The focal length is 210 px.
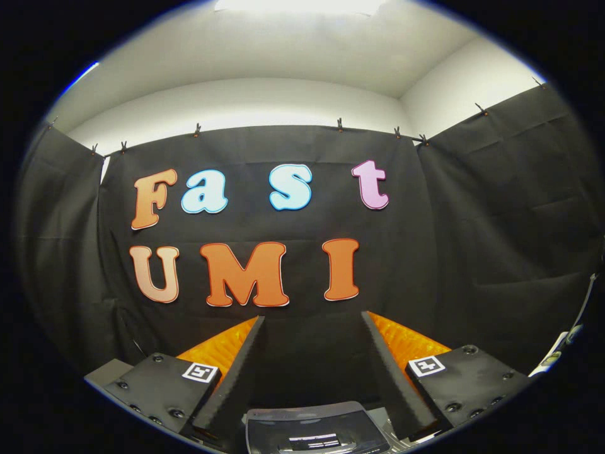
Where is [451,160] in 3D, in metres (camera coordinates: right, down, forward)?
(0.932, -0.499, 0.993)

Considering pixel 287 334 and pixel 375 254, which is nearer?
pixel 287 334

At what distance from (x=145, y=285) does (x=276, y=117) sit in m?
1.620

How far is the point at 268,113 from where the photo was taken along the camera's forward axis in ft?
4.746

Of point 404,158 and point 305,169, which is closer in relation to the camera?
point 305,169

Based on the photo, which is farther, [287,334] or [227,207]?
[227,207]

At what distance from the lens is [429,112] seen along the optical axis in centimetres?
144.3

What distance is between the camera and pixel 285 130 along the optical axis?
1067 millimetres

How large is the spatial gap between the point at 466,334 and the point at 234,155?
5.445ft

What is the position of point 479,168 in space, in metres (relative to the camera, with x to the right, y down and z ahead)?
(0.987, -0.396, 0.792)

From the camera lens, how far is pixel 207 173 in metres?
0.960

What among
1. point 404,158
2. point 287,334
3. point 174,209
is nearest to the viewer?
point 287,334

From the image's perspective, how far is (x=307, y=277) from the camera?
0.874m

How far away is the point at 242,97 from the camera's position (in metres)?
1.443

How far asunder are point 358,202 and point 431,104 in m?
1.665

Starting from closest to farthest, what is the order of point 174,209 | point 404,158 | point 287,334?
1. point 287,334
2. point 174,209
3. point 404,158

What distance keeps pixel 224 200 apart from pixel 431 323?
1.317 meters

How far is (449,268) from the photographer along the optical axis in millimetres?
896

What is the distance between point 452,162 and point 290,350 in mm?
1510

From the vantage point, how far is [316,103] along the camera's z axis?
1592 millimetres

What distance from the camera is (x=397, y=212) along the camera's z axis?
1003 millimetres

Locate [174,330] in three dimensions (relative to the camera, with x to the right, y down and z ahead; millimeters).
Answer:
(-676, 601, 785)

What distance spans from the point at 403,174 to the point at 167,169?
1360 millimetres
